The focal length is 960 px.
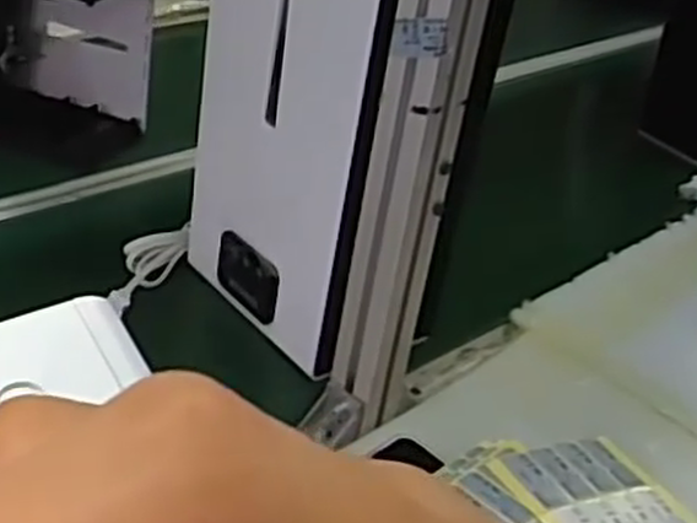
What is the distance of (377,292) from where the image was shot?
703 mm

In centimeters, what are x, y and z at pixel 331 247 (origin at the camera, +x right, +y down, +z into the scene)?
(-1.4, -1.1, 75.6)

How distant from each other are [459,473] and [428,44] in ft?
1.022

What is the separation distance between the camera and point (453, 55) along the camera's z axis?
610mm

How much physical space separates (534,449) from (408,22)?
350mm

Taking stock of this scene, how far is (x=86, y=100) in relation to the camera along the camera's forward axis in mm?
1198

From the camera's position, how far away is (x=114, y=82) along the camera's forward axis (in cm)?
117.7

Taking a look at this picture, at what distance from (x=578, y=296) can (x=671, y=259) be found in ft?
0.506

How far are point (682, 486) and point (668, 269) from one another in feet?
0.969

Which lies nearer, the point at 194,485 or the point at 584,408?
the point at 194,485

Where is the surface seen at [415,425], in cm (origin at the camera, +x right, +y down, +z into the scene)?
(5.0, 12.7, 76.6)

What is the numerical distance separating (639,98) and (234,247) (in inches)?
31.28

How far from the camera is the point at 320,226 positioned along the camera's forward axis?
2.496 ft

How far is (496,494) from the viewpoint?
0.704 meters

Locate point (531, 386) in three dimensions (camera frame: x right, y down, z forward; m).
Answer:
(0.148, 0.102, 0.816)

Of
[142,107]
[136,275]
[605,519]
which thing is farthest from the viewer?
[142,107]

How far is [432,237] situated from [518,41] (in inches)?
66.03

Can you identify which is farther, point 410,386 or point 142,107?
point 142,107

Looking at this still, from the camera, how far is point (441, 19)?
0.592m

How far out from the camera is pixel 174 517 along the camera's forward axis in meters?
0.074

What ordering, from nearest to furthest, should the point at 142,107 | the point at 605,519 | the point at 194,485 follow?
1. the point at 194,485
2. the point at 605,519
3. the point at 142,107

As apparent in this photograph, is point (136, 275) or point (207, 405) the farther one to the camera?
point (136, 275)

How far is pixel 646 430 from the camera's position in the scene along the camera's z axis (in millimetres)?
818
